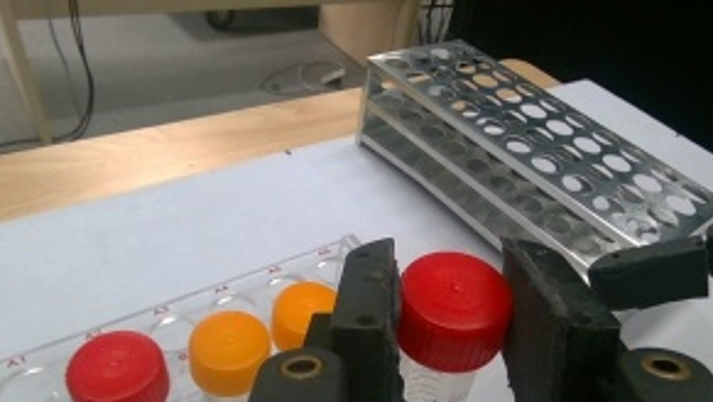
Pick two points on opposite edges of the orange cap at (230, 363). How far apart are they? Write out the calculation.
Actual size ≈ 2.2 cm
Opposite edges: (230, 312), (230, 395)
Size in pixels = 395 − 312 = 83 px
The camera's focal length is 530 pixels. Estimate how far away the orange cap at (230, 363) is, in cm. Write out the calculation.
Depth = focal length × actual size ÷ size in pixels = 530 × 2.2 ÷ 83 = 14.0 cm
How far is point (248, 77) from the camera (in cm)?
193.2
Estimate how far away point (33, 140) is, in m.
1.478
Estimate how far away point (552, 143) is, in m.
0.343
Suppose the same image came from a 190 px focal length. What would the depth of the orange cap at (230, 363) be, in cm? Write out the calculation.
Depth = focal length × actual size ÷ size in pixels = 190 × 2.2 ÷ 83 = 5.0 cm
